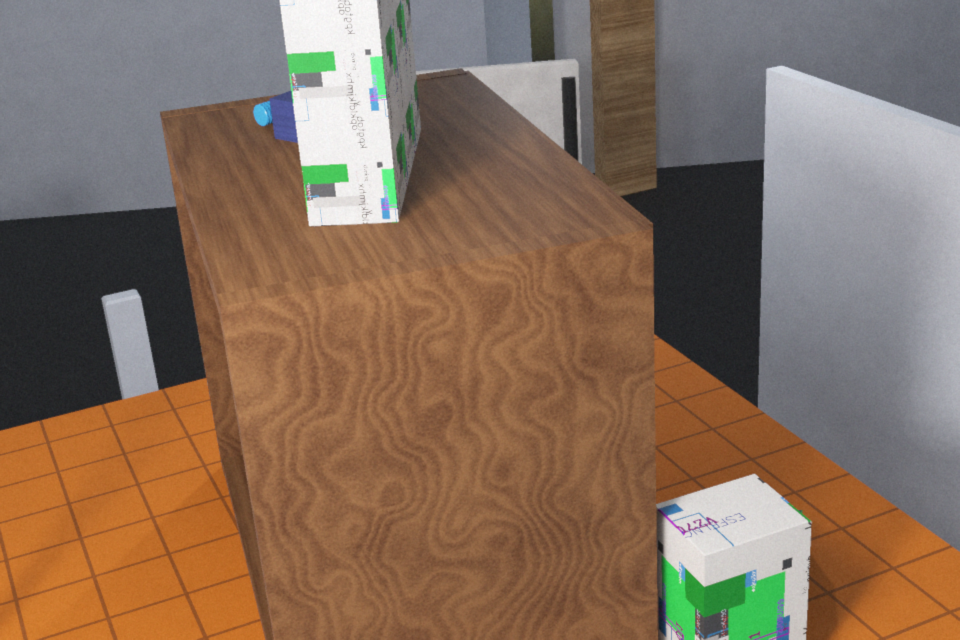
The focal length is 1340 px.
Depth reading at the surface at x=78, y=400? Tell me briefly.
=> The depth is 328 cm.
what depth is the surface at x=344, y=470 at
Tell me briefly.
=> I'd say 74 cm.
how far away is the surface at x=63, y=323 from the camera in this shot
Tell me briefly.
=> It's roughly 370 cm from the lens.
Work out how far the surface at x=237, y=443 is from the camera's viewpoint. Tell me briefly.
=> Approximately 112 cm.
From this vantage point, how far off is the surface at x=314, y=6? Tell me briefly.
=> Roughly 72 cm from the viewpoint.
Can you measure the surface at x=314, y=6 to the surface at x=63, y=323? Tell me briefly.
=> About 316 cm, straight-line.
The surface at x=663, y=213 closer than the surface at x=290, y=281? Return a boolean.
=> false
